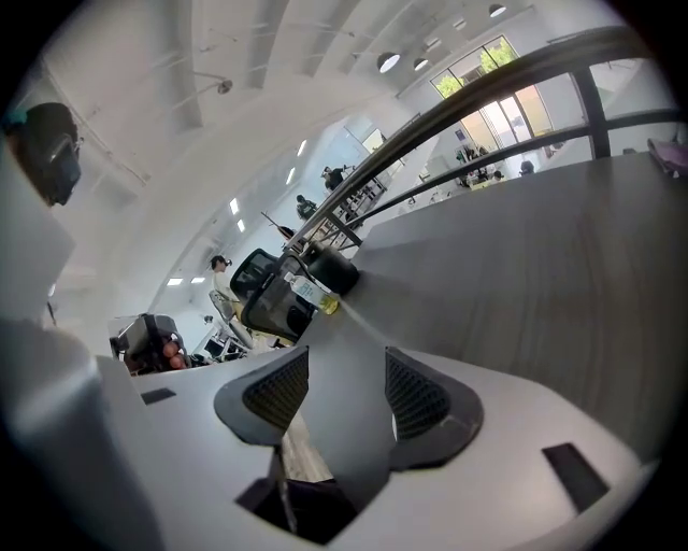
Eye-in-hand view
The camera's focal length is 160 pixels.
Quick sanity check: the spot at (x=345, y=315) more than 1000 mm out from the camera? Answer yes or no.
No.
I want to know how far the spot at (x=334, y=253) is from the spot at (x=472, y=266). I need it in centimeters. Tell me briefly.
A string stretched from the spot at (x=334, y=253) to the spot at (x=472, y=266) would measure 39.9 cm.
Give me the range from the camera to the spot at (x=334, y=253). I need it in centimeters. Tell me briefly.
From where the picture was taken, the spot at (x=334, y=253) is about 54.5 cm away.
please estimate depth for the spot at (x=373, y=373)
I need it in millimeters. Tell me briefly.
Measured from the camera, the spot at (x=373, y=373) is 314 mm away.
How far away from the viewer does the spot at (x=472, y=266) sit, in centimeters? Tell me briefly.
Measured from the camera, the spot at (x=472, y=266) is 27.7 cm away.
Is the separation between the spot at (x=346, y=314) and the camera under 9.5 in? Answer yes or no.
No.
